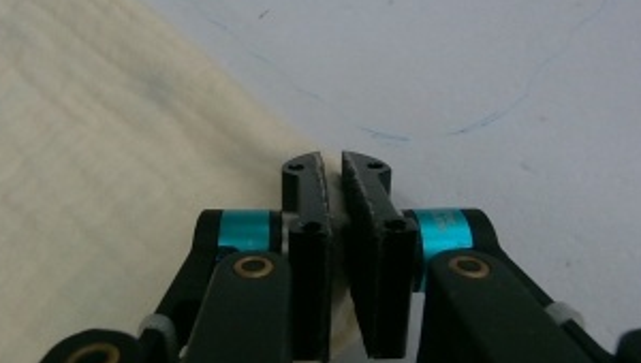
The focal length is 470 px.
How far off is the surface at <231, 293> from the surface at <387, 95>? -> about 8.5 cm
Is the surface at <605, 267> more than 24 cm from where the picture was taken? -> no
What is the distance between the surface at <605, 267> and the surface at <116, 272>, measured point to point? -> about 11.0 cm
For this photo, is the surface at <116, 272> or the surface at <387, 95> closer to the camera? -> the surface at <116, 272>
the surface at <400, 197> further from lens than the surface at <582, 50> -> no
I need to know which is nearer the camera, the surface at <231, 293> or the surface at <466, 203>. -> the surface at <231, 293>
